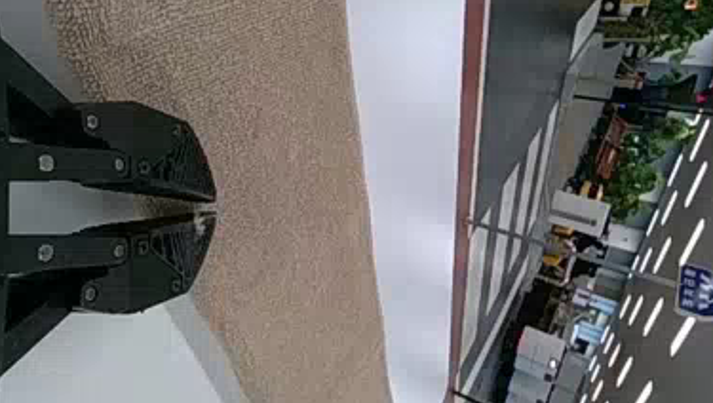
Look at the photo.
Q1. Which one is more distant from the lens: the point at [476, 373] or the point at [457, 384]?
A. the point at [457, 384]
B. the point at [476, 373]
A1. B

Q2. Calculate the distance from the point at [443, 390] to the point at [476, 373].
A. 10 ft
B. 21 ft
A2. B

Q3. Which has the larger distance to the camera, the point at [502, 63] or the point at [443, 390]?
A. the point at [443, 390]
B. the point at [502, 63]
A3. B

